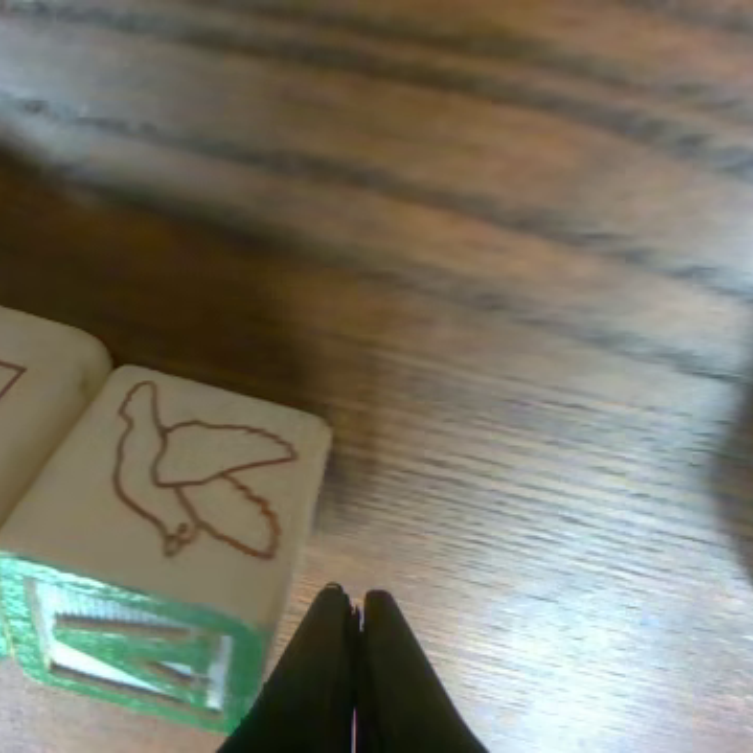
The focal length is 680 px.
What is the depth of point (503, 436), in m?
0.09
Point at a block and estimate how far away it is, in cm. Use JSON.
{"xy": [160, 521], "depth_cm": 7.3}
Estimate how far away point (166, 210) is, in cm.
7.4
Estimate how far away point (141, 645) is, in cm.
7.4
